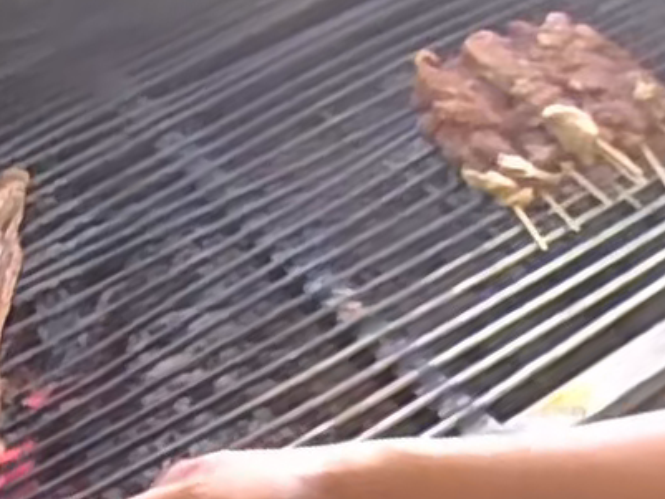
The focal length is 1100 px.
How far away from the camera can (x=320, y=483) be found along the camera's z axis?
505mm

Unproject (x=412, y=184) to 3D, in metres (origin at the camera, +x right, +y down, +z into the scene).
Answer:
(0.058, -0.049, 0.838)

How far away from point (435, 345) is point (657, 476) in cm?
26.1

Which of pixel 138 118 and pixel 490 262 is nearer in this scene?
pixel 490 262

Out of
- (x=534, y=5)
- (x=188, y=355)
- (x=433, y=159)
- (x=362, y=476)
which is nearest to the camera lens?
(x=362, y=476)

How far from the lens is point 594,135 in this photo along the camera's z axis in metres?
0.834

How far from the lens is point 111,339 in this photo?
2.452 ft

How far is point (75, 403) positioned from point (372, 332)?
0.201m

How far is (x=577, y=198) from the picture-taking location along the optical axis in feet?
2.708

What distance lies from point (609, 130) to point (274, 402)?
1.083 feet

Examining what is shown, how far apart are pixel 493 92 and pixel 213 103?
227mm

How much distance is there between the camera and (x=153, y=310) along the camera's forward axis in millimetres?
765

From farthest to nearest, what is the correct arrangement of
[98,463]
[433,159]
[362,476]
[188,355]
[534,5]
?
1. [534,5]
2. [433,159]
3. [188,355]
4. [98,463]
5. [362,476]

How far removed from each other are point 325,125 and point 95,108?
0.193 meters

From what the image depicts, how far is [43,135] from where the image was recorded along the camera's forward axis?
0.878 meters

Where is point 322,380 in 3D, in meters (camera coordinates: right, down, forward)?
(-0.007, 0.084, 0.717)

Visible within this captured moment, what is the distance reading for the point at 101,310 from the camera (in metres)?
0.761

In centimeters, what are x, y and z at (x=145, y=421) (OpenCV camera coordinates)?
(-12.0, 11.0, 70.0)

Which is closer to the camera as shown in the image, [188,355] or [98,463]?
[98,463]

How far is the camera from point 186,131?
0.887 metres

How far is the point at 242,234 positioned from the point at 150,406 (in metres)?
0.160

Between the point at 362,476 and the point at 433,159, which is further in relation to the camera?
the point at 433,159

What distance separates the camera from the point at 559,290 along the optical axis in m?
0.778
